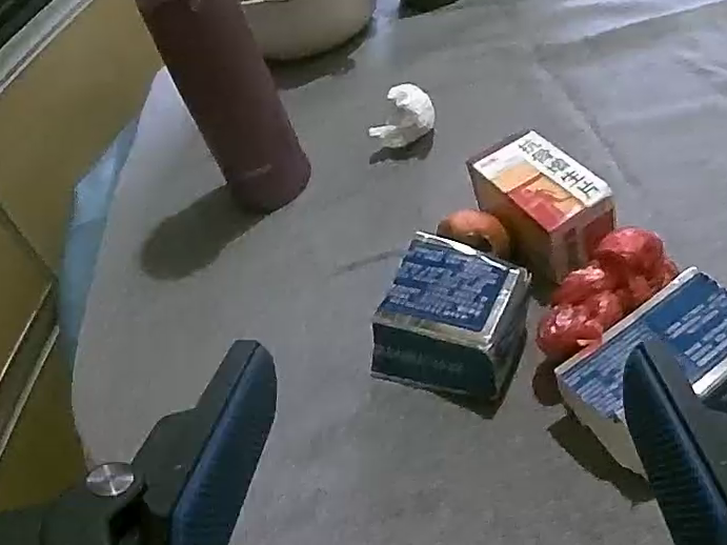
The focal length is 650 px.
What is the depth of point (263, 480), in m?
0.30
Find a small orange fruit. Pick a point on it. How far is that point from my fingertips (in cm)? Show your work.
Where the fingertips would meet: pixel (443, 355), depth ≈ 13.1 cm
Small orange fruit: pixel (476, 229), depth ≈ 35.6 cm
Forward = object depth − fingertip depth = 35.6 − 13.1 = 22.5 cm
Right of the fingertips ≈ 1.8 cm
Down from the fingertips ≈ -1.1 cm
Total distance = √(forward² + right² + down²) = √(22.5² + 1.8² + (-1.1)²) = 22.6 cm
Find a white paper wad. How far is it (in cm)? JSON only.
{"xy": [407, 117], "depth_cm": 46.2}
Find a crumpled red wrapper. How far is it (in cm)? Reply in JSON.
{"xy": [600, 290], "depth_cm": 30.8}
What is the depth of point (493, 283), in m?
0.32
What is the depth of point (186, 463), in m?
0.08
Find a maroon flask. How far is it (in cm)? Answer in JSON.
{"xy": [216, 59], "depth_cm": 38.8}
